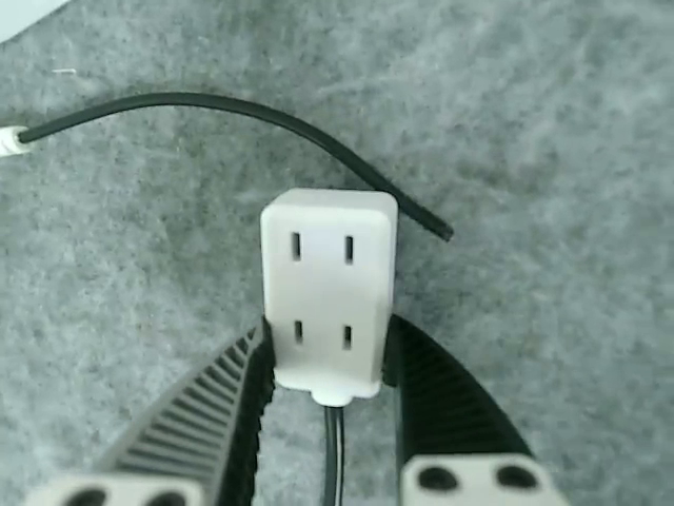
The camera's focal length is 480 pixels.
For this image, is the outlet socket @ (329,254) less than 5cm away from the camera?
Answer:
no
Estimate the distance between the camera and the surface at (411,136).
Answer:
11.4cm
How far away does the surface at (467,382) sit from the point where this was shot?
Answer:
9.6cm
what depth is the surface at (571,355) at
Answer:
12.0cm
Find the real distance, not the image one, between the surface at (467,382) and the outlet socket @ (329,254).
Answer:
3.8cm
